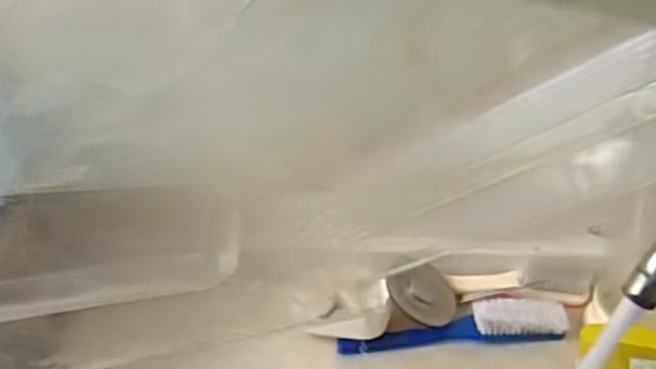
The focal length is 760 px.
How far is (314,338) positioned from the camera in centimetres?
78.7

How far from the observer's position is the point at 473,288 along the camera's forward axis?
80.6 centimetres

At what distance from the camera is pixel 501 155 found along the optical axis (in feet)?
1.416

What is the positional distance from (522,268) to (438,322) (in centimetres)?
10.8

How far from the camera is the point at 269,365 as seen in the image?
2.508 ft

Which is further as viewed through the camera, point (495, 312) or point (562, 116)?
point (495, 312)

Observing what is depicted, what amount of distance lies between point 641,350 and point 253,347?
38.2cm

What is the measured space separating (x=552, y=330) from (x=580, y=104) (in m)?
0.403

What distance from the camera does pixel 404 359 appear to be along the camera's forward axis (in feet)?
2.489

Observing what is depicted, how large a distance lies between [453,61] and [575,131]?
0.310 m

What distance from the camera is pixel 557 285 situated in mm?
775

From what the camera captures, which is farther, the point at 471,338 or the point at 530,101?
the point at 471,338

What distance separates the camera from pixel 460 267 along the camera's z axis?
0.830 m

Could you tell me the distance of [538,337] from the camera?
2.449ft

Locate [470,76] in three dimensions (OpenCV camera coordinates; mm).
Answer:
(131, -99, 687)

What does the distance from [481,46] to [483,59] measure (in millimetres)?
12

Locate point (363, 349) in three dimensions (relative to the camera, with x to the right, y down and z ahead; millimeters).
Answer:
(37, 168, 768)

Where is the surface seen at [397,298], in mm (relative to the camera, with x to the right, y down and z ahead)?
(72, 116, 767)

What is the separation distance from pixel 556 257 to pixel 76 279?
1.738 ft

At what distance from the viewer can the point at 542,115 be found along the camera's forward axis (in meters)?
0.408
